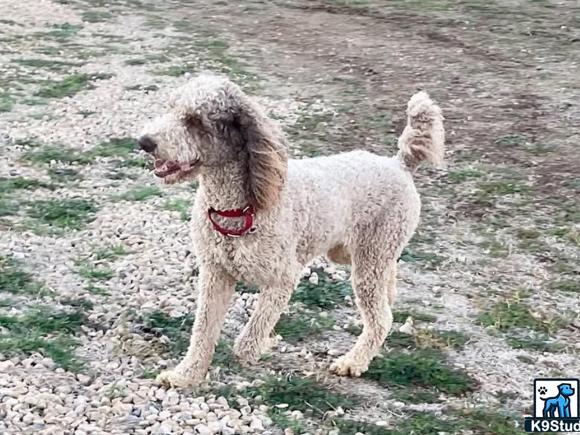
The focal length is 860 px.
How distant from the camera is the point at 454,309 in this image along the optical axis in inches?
195

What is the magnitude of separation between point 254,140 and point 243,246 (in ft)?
1.55

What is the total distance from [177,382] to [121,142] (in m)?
4.05

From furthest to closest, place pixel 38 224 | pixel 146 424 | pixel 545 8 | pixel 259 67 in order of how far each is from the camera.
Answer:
pixel 545 8 > pixel 259 67 > pixel 38 224 > pixel 146 424

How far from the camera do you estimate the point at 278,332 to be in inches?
179

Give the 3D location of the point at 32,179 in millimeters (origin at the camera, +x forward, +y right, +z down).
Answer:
(6527, -1966, -290)

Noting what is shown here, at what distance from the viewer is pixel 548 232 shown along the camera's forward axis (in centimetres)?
611

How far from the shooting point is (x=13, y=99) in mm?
8670

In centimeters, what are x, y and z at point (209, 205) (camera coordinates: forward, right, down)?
(377, -35, -5)

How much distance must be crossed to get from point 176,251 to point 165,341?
3.69ft

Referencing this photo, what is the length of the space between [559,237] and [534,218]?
0.35 metres

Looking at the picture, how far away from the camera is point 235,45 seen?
38.4 feet

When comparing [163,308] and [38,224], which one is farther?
[38,224]

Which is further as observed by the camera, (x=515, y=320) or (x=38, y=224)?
(x=38, y=224)

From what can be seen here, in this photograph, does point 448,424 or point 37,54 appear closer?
point 448,424

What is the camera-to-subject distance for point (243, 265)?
3762 mm

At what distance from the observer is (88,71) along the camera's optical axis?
9954mm

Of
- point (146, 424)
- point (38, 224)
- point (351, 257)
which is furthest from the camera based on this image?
point (38, 224)

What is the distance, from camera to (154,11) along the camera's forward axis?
544 inches

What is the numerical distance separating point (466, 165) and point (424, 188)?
719 millimetres

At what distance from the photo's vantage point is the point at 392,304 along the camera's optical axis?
15.8ft

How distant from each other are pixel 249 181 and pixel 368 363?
46.8 inches

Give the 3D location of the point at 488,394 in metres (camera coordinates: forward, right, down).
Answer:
(4.10, 0.95, 0.84)
